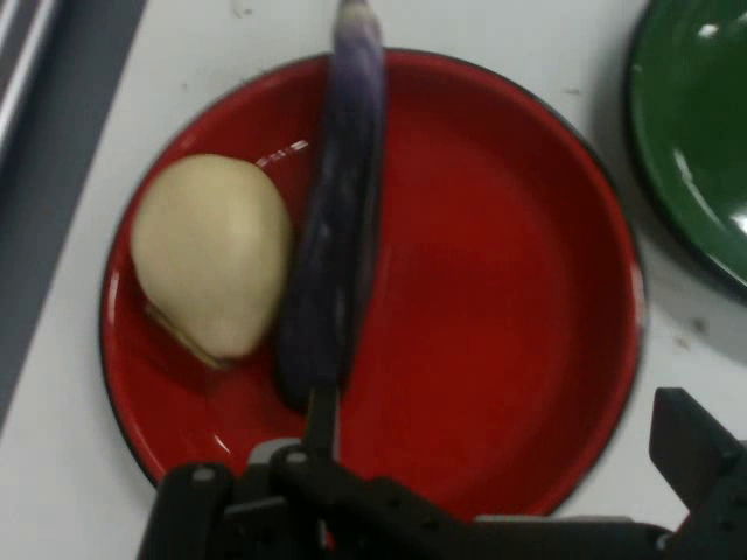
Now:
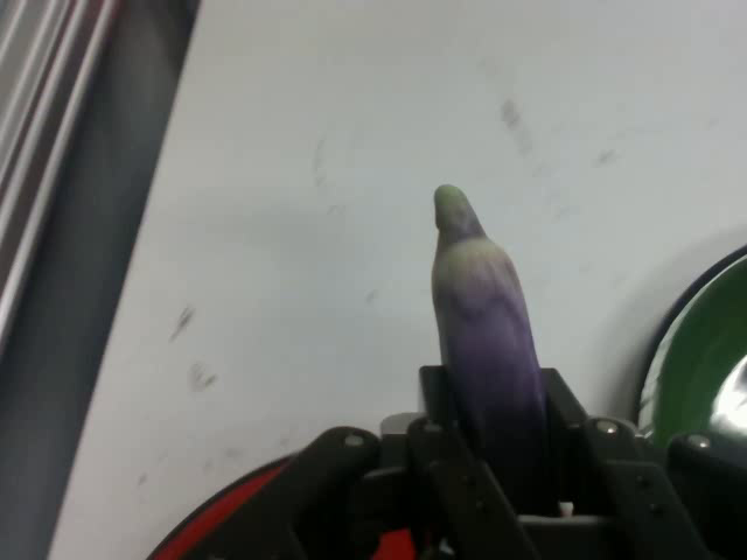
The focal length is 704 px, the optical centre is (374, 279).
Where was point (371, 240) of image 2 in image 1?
out of view
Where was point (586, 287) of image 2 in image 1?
out of view
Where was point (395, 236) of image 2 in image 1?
out of view
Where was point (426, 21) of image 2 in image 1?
out of view
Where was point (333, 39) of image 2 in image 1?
out of view
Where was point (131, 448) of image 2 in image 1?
[157, 56]
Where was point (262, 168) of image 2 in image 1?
out of view
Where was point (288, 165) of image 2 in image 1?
out of view
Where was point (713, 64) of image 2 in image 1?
out of view
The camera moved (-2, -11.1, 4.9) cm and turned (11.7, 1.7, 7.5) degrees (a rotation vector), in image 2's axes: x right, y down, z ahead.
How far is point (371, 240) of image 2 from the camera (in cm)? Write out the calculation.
Same point in image 1: out of view, so can't triangulate
Depth ≈ 38.8 cm
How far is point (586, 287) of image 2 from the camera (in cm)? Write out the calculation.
Same point in image 1: out of view, so can't triangulate
Depth ≈ 35.8 cm
